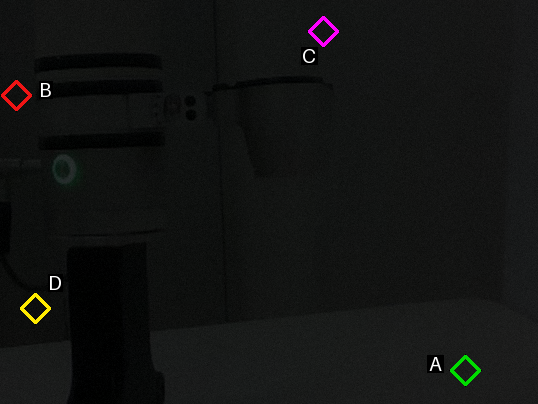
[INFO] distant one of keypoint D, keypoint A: Keypoint D.
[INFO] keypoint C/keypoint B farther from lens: Keypoint B.
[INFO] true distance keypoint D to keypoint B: 0.48 m.
